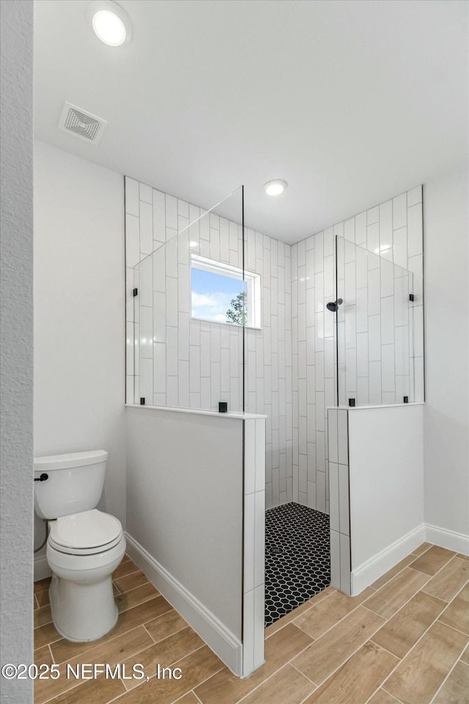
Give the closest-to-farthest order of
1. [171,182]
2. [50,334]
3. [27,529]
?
[27,529] → [50,334] → [171,182]

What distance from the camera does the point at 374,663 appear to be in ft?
4.71

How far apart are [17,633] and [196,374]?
1411mm

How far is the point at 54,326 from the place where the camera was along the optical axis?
219cm

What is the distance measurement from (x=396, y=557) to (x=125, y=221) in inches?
113

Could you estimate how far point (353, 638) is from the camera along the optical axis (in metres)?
1.57

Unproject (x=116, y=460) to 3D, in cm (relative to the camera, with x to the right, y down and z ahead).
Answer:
(-81, 75, 243)

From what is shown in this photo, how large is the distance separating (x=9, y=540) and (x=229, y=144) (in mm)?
2353

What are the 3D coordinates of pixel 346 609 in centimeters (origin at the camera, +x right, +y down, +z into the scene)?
(56, 129, 178)

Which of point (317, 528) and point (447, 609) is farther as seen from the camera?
point (317, 528)

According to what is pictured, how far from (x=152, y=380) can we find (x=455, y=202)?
7.85ft

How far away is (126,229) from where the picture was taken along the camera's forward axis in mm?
2533

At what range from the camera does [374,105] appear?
6.26ft

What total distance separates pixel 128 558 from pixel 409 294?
2692mm

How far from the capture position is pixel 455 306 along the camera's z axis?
8.04 feet

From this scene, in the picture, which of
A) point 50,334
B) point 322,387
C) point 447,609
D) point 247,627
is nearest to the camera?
point 247,627

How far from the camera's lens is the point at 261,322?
329cm

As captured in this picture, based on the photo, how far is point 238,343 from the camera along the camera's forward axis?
1543mm

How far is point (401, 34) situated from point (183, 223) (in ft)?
5.78

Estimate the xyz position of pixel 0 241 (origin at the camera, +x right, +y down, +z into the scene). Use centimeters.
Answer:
(-27, -13, 41)

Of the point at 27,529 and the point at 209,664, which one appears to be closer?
the point at 27,529

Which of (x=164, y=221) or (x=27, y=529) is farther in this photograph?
(x=164, y=221)

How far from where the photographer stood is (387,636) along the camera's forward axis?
1.58 meters
